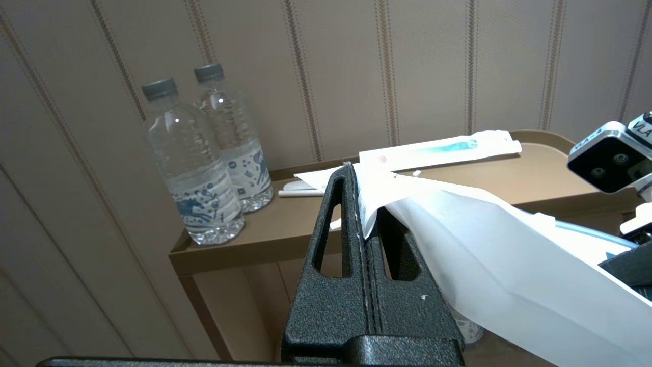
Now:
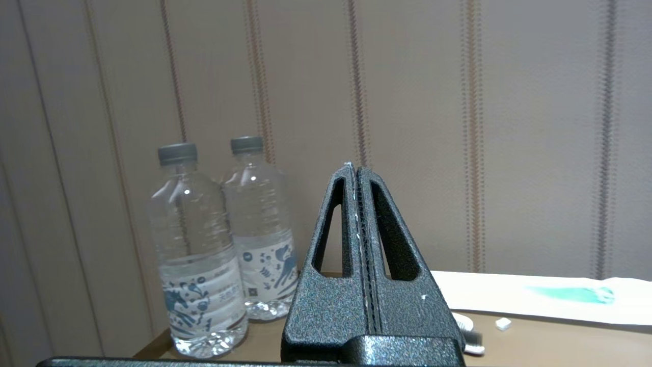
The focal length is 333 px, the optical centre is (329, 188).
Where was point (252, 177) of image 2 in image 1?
[220, 100]
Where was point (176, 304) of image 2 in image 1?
[193, 207]
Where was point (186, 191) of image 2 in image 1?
[176, 120]
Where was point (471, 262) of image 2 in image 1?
[390, 140]
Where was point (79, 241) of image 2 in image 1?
[26, 194]
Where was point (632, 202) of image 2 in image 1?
[487, 80]
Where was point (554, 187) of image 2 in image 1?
[441, 76]
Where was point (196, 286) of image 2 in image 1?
[207, 191]
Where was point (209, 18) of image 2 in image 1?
out of view
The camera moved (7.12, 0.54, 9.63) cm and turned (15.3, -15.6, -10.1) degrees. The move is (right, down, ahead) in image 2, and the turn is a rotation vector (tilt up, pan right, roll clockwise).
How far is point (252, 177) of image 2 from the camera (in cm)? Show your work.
Match in image 1: (220, 100)
Lens distortion: small
Corrected for the turn = (220, 100) rotated by (-15.3, 15.6, 10.1) degrees = (325, 184)
Shift in x = 325 - 252 = 73 px
Pixels from centre = 325 - 329 = -4 px
Depth = (focal length · move right - pixels from centre · move ahead) / shift = (333 · 7.12 - (-4) · 9.63) / 73 = (2370.96 - (-38.52)) / 73 = 2409.48 / 73 = 33.0 cm
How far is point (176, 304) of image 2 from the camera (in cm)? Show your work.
Match in image 1: (193, 207)
Lens distortion: small
Corrected for the turn = (193, 207) rotated by (-15.3, 15.6, 10.1) degrees = (278, 279)
Shift in x = 278 - 176 = 102 px
Pixels from centre = 278 - 329 = -51 px
Depth = (focal length · move right - pixels from centre · move ahead) / shift = (333 · 7.12 - (-51) · 9.63) / 102 = (2370.96 - (-491.13)) / 102 = 2862.09 / 102 = 28.1 cm
